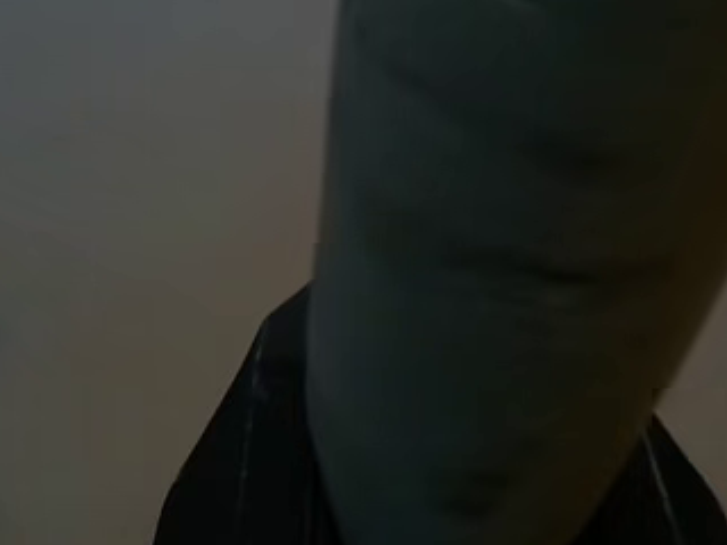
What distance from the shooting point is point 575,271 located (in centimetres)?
5.4

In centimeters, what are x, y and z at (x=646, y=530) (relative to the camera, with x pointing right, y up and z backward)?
(2.1, -1.9, -6.8)

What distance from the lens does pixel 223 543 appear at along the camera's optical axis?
0.066m

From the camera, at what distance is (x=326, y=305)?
0.206 ft

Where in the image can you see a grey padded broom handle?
(544, 232)

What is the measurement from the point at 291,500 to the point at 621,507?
0.080 feet

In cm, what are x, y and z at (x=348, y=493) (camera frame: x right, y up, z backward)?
(-0.1, -1.6, -6.8)

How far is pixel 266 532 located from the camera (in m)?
0.066

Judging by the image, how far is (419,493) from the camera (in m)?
0.065

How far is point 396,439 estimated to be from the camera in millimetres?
63

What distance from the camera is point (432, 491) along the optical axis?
0.211 ft

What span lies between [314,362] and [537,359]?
0.017 meters

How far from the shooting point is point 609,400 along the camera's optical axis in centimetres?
6.1
